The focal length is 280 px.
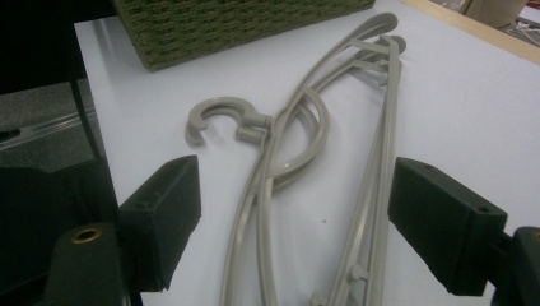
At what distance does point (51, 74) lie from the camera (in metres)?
1.102

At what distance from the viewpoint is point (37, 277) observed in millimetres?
216

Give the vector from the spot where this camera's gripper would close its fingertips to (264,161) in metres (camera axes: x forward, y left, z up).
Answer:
(0.132, 0.013, -0.001)

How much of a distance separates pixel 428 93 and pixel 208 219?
27.8cm

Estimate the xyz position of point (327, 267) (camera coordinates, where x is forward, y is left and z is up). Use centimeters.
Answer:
(19.6, -4.1, -8.1)

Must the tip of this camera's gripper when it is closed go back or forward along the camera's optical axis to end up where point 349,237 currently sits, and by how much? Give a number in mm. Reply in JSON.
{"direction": "forward", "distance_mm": 83}

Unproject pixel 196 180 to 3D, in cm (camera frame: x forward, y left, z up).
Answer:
(9.5, 2.5, -0.9)

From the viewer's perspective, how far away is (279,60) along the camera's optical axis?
359 mm

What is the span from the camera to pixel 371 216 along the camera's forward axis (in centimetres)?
21.0

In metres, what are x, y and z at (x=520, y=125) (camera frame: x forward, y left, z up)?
(0.280, -0.255, 0.028)

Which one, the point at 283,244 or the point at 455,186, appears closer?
the point at 455,186

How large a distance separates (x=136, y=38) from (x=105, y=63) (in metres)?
0.078

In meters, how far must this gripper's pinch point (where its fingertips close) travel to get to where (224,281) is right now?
0.112

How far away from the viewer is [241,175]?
24.6 centimetres

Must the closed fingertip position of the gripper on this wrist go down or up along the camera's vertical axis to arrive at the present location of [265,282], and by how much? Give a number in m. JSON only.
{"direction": "down", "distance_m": 0.081}

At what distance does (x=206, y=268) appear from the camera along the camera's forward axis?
0.641 feet

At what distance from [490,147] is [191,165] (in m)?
0.293

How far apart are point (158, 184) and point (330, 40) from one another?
14.78 inches

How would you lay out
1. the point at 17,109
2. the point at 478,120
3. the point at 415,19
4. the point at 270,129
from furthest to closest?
the point at 17,109, the point at 415,19, the point at 478,120, the point at 270,129

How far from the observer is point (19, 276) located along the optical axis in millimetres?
213

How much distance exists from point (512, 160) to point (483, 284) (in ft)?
0.817

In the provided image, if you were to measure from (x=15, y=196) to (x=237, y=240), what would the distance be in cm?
23.4

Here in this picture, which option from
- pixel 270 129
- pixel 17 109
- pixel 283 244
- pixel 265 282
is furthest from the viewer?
pixel 17 109

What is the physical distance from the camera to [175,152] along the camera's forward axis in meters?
0.263

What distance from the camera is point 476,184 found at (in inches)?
9.33
